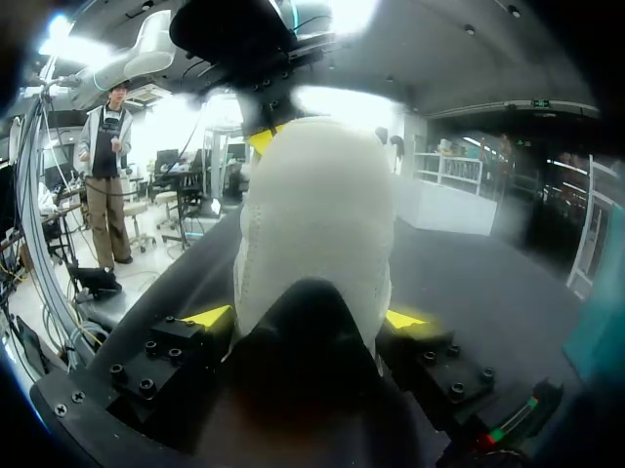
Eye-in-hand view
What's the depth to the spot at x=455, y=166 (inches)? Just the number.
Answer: 115.2
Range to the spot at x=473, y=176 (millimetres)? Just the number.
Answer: 2503
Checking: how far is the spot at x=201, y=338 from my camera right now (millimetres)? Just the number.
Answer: 69
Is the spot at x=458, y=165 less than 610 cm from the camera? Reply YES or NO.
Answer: YES
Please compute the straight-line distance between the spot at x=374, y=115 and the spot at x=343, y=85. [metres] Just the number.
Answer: 1.039
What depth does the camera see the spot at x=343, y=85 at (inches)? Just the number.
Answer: 148.9
